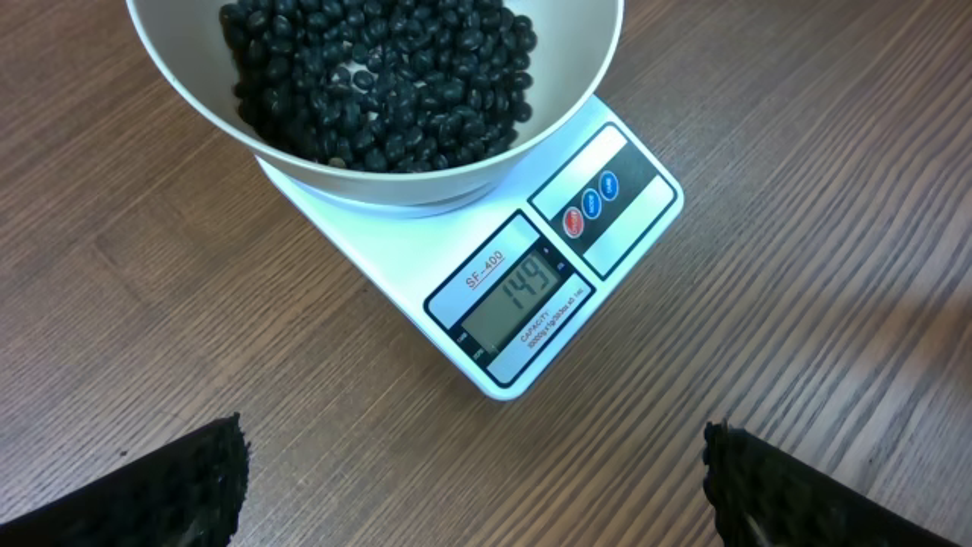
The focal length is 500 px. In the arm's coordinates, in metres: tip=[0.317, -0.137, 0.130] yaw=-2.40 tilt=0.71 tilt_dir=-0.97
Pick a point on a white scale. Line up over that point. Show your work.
White scale: at (497, 271)
Going straight down, the gripper lands at: (448, 418)
Error right in the picture: about 0.020 m
Error up in the picture: about 0.068 m
Picture right, in the arm's axes = (cos(yaw), sin(yaw)) = (cos(-2.40), sin(-2.40)) = (-0.737, -0.675)
Picture up, in the arm's axes = (-sin(yaw), cos(yaw)) = (0.675, -0.737)
Move = error right * picture right + error up * picture up = 0.020 * (-0.737, -0.675) + 0.068 * (0.675, -0.737) = (0.031, -0.064) m
New position = tip + move = (0.317, -0.137) + (0.031, -0.064) = (0.348, -0.201) m
Distance to move = sqrt(0.031^2 + (-0.064)^2) = 0.071 m
Lined up before the move (within 0.02 m)? 0.071 >= 0.02, so no
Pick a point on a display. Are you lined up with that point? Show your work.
Display: at (518, 295)
Going straight down, the gripper lands at: (448, 418)
Error right in the picture: about 0.031 m
Error up in the picture: about 0.057 m
Picture right, in the arm's axes = (cos(yaw), sin(yaw)) = (cos(-2.40), sin(-2.40)) = (-0.737, -0.675)
Picture up, in the arm's axes = (-sin(yaw), cos(yaw)) = (0.675, -0.737)
Move = error right * picture right + error up * picture up = 0.031 * (-0.737, -0.675) + 0.057 * (0.675, -0.737) = (0.016, -0.063) m
New position = tip + move = (0.317, -0.137) + (0.016, -0.063) = (0.333, -0.200) m
Distance to move = sqrt(0.016^2 + (-0.063)^2) = 0.065 m
Lined up (within 0.02 m)? 0.065 >= 0.02, so no
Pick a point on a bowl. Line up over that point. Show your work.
Bowl: at (176, 23)
Going straight down, the gripper lands at: (448, 418)
Error right in the picture: about -0.102 m
Error up in the picture: about 0.133 m
Picture right, in the arm's axes = (cos(yaw), sin(yaw)) = (cos(-2.40), sin(-2.40)) = (-0.737, -0.675)
Picture up, in the arm's axes = (-sin(yaw), cos(yaw)) = (0.675, -0.737)
Move = error right * picture right + error up * picture up = -0.102 * (-0.737, -0.675) + 0.133 * (0.675, -0.737) = (0.165, -0.029) m
New position = tip + move = (0.317, -0.137) + (0.165, -0.029) = (0.482, -0.166) m
Distance to move = sqrt(0.165^2 + (-0.029)^2) = 0.168 m
Lined up before the move (within 0.02 m)? 0.168 >= 0.02, so no
